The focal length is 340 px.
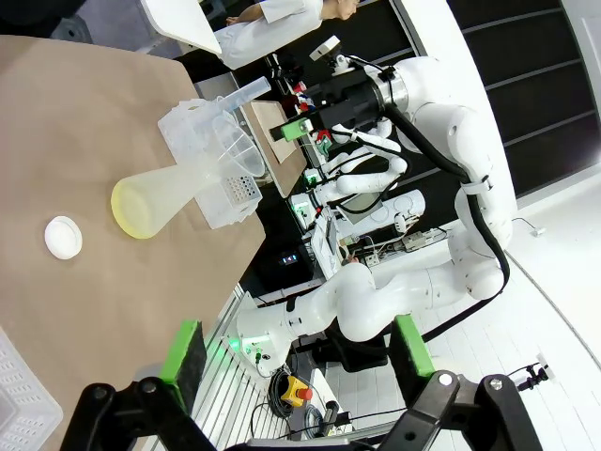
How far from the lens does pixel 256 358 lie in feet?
2.929

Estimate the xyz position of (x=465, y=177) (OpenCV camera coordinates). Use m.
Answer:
(0.282, -0.092, 0.522)

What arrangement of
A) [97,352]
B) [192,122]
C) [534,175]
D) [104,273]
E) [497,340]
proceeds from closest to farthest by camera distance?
[97,352] < [104,273] < [192,122] < [497,340] < [534,175]

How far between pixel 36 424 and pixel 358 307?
69.8 centimetres

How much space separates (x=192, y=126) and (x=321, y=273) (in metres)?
1.627

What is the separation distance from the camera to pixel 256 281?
3004 millimetres

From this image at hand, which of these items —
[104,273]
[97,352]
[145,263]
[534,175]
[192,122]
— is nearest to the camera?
[97,352]

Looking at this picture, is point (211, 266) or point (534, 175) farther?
point (534, 175)

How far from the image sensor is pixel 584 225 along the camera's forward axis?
3.316 metres

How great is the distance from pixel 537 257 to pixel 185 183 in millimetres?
4270

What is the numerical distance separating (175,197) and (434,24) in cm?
486.8

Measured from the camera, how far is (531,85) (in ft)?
13.048

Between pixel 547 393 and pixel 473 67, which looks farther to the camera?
pixel 473 67

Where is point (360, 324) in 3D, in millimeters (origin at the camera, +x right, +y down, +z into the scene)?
(145, 219, 773)

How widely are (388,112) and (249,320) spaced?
0.662m

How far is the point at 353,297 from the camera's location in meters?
0.806

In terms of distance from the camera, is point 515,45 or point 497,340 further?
point 515,45

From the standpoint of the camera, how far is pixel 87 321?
1.139 ft

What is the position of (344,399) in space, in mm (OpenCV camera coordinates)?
(445, 1642, 3024)

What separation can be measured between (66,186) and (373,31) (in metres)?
5.110

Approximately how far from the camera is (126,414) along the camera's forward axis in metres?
0.090

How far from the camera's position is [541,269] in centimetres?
322.4

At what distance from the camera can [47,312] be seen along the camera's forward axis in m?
0.295
